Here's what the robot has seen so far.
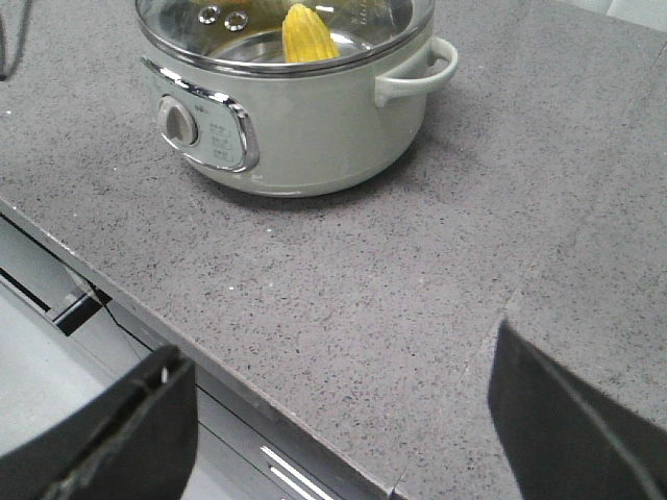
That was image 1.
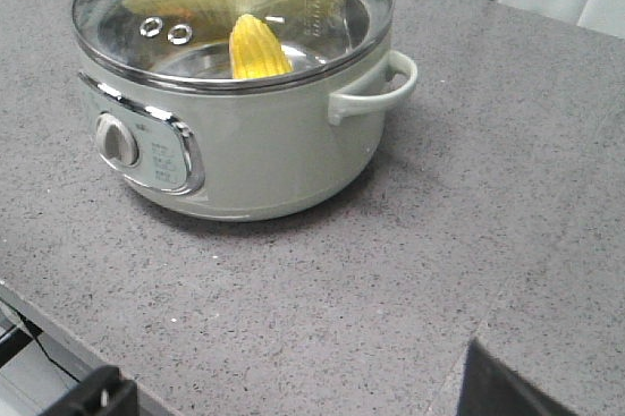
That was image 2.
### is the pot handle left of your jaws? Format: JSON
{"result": false}

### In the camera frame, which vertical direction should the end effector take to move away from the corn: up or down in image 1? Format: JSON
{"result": "down"}

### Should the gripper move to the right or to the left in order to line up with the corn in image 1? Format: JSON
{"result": "left"}

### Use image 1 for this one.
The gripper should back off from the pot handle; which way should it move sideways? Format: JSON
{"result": "left"}

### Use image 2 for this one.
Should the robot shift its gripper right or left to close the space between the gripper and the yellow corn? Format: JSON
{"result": "left"}

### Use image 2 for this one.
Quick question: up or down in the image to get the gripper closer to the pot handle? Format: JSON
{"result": "up"}

